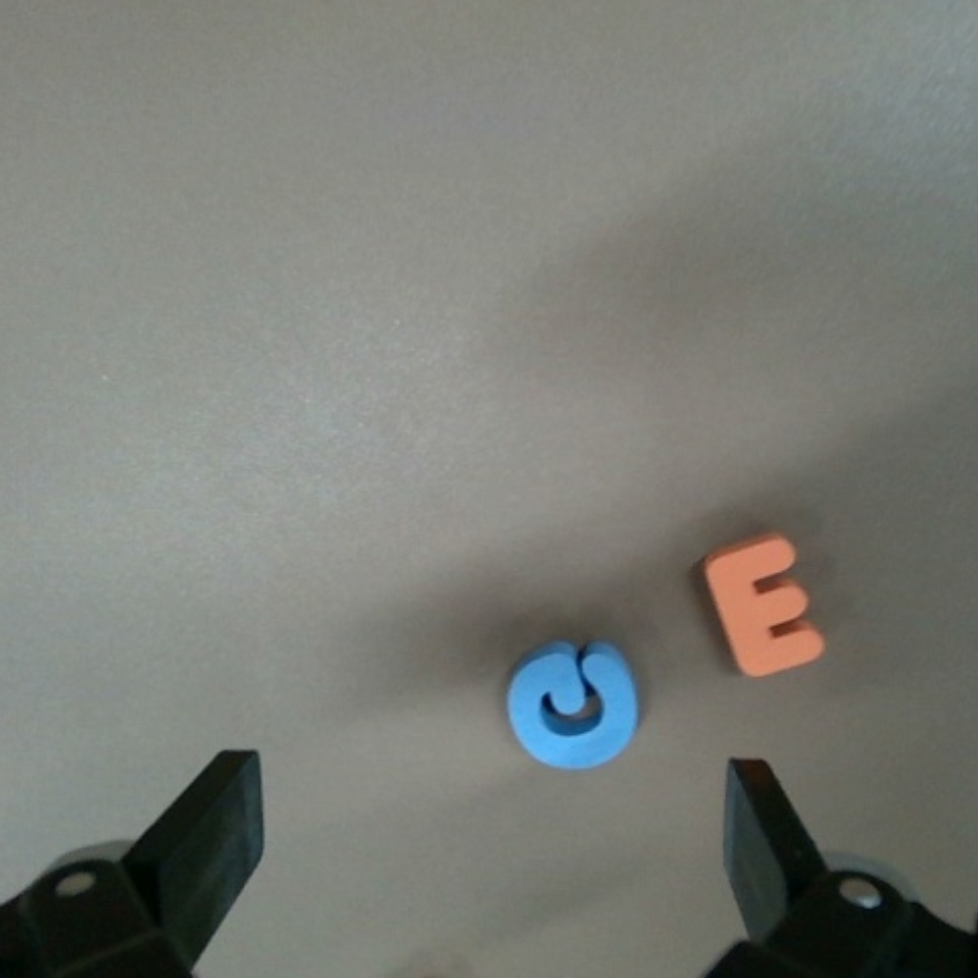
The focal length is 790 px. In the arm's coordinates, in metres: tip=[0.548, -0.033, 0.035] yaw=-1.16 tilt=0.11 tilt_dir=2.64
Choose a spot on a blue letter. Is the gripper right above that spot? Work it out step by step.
Blue letter: at (577, 703)
Spot straight below the gripper: (515, 724)
Error right in the picture ≈ 0.015 m
Error up in the picture ≈ 0.005 m
Picture right, in the arm's axes = (cos(yaw), sin(yaw)) = (cos(-1.16), sin(-1.16)) = (0.399, -0.917)
Picture up, in the arm's axes = (-sin(yaw), cos(yaw)) = (0.917, 0.399)
Move = error right × picture right + error up × picture up = 0.015 × (0.399, -0.917) + 0.005 × (0.917, 0.399) = (0.011, -0.012) m
Goal = tip + move = (0.548, -0.033) + (0.011, -0.012) = (0.559, -0.045) m
Distance to move = √(0.011² + (-0.012)²) = 0.016 m
Lined up (within 0.02 m)? 0.016 < 0.02, so yes
